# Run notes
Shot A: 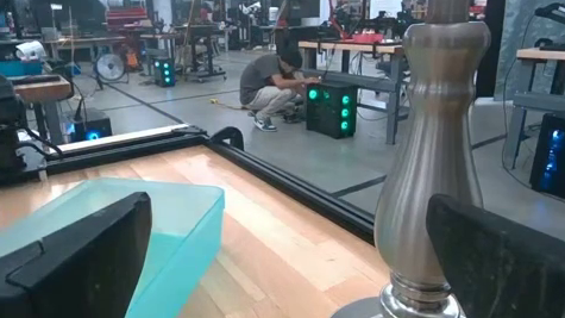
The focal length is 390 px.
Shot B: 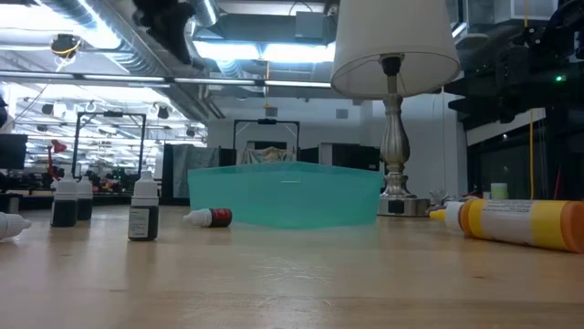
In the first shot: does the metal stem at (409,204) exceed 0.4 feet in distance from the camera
Yep.
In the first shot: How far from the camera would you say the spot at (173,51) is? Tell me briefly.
Depth: 17.3 feet.
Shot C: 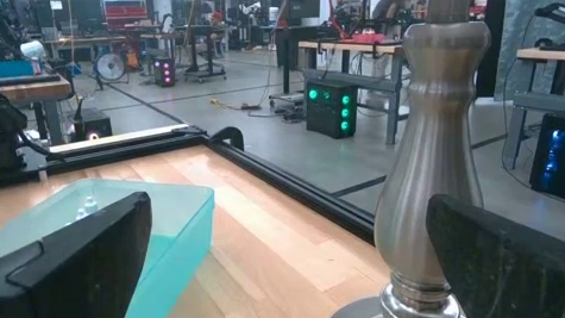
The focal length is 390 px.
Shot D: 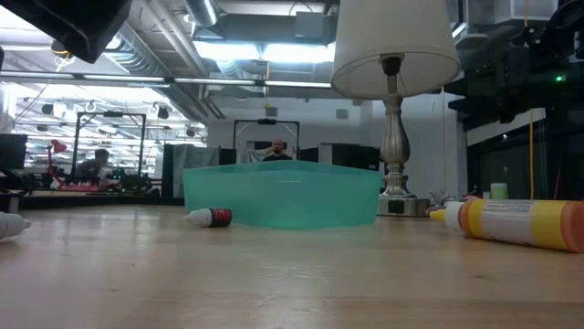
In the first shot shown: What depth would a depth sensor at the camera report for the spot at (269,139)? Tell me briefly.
Around 12.5 feet.
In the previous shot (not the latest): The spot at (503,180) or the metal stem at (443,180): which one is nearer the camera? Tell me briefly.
Should be the metal stem at (443,180).
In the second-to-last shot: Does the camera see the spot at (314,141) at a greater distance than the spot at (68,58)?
Nope.
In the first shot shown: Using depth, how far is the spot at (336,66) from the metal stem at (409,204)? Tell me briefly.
Looks like 14.4 feet.
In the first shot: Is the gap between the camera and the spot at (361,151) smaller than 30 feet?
Yep.
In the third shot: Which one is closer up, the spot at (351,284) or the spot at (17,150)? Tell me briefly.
That would be the spot at (351,284).
